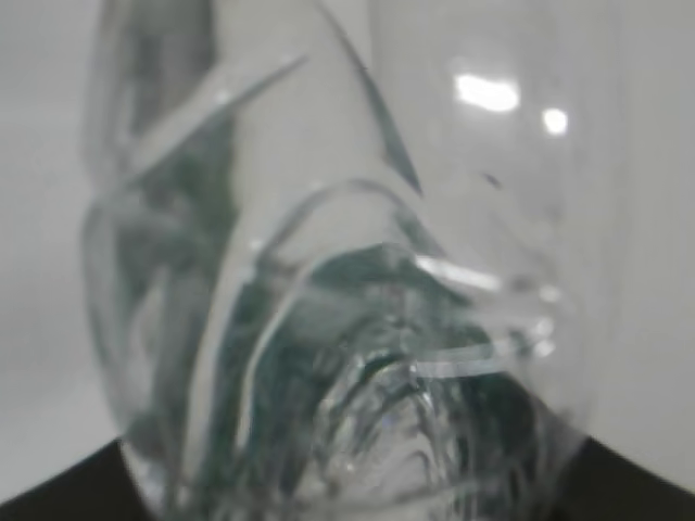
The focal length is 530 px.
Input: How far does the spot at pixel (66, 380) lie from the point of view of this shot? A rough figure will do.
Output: Approx. 32 centimeters
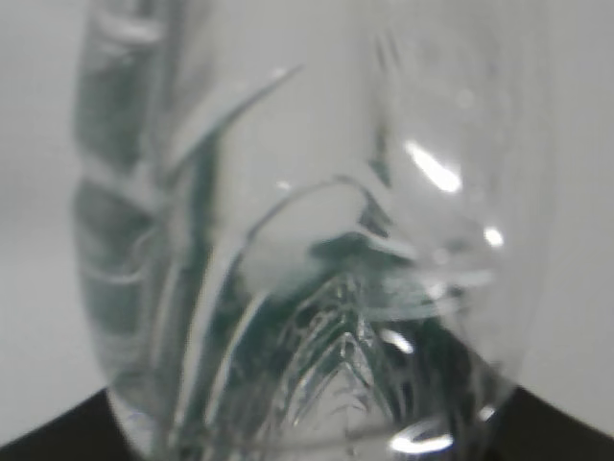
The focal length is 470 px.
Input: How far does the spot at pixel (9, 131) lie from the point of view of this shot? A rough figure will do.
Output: Approx. 30 centimeters
